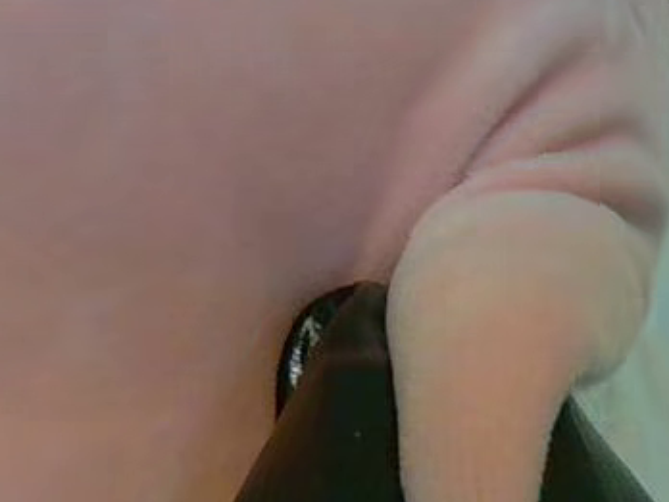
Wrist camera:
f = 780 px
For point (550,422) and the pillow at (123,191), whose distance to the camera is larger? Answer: the pillow at (123,191)
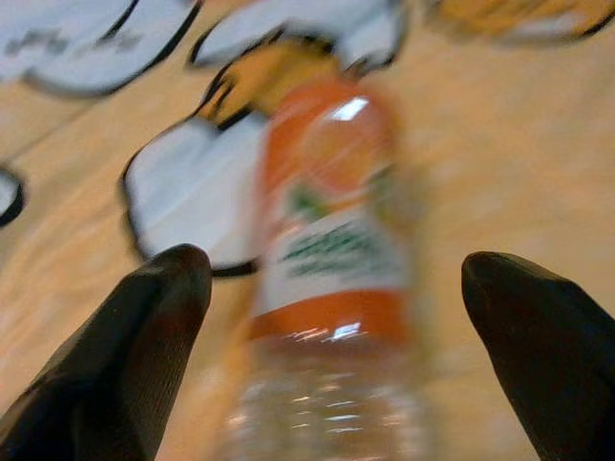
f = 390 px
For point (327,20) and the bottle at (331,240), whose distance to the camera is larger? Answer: point (327,20)
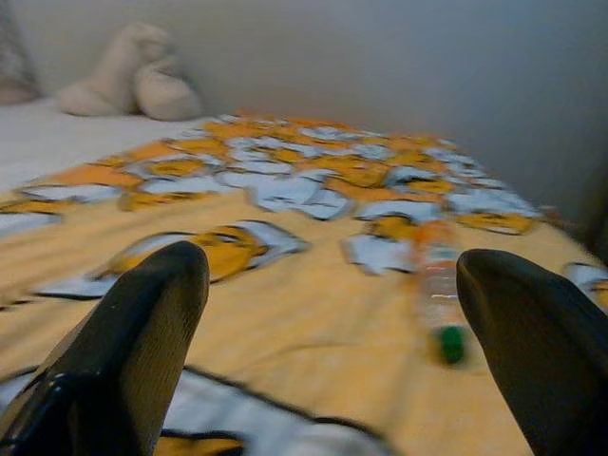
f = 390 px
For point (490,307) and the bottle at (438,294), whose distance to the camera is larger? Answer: the bottle at (438,294)
